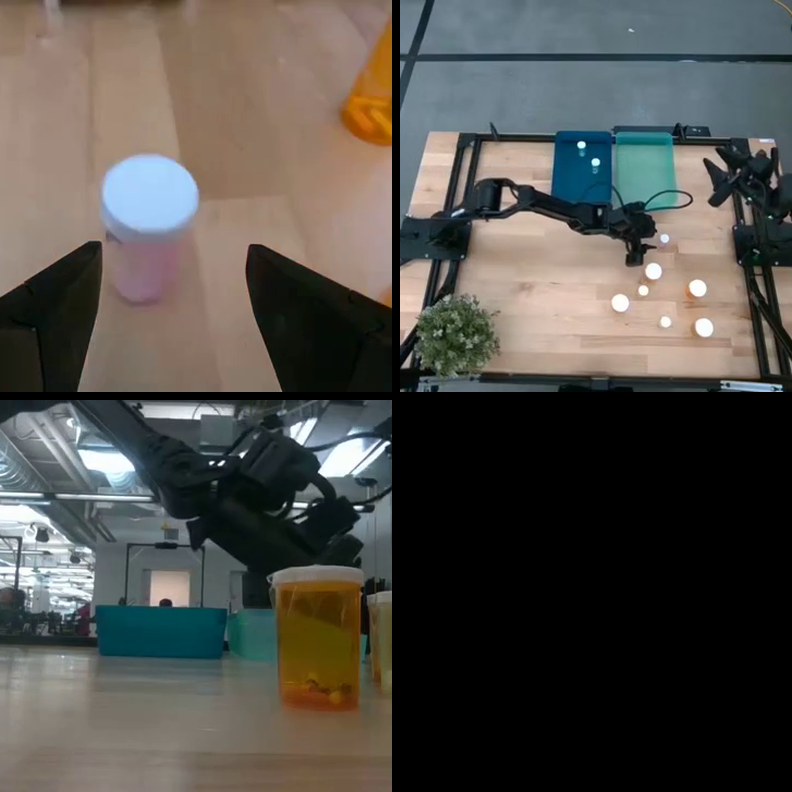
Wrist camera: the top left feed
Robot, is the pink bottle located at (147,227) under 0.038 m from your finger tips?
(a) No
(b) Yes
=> (b)
